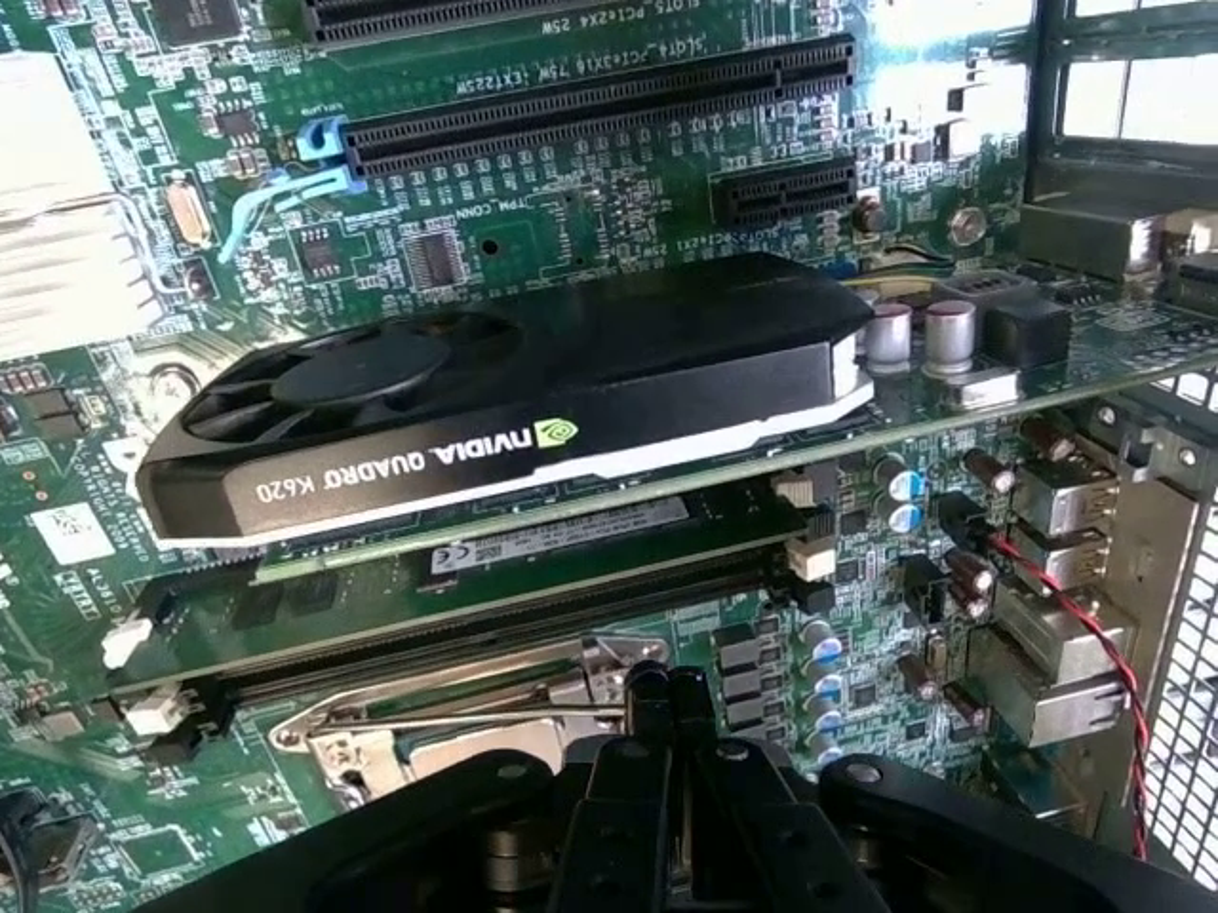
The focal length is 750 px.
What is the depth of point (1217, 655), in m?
0.16
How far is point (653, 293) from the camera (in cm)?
11.4
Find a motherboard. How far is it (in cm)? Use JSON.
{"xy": [238, 175], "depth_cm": 13.0}
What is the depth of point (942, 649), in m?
0.21
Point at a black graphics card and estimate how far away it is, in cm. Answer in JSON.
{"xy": [623, 375], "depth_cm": 8.5}
